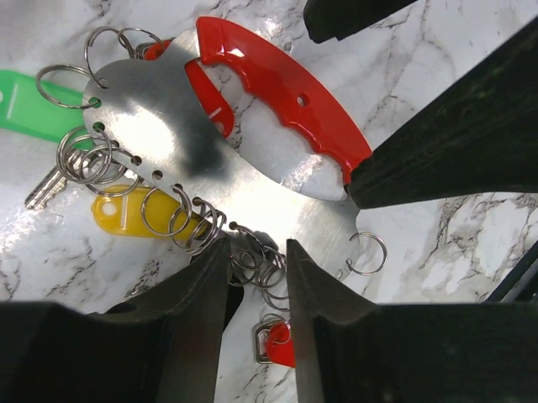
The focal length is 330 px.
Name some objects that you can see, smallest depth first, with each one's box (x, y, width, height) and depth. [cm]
green key tag: [0, 71, 84, 72]; 12.6 cm
metal key ring: [35, 64, 65, 46]; 12.9 cm
metal key ring: [56, 126, 57, 59]; 13.2 cm
metal key ring: [84, 26, 51, 63]; 13.5 cm
silver key: [24, 149, 61, 61]; 13.5 cm
yellow key tag: [92, 185, 109, 56]; 14.3 cm
metal key ring: [140, 187, 53, 50]; 14.4 cm
metal key ring: [186, 196, 41, 59]; 15.1 cm
red key tag: [143, 39, 92, 100]; 15.3 cm
metal key ring: [229, 222, 37, 49]; 15.5 cm
metal key ring: [255, 246, 31, 44]; 17.0 cm

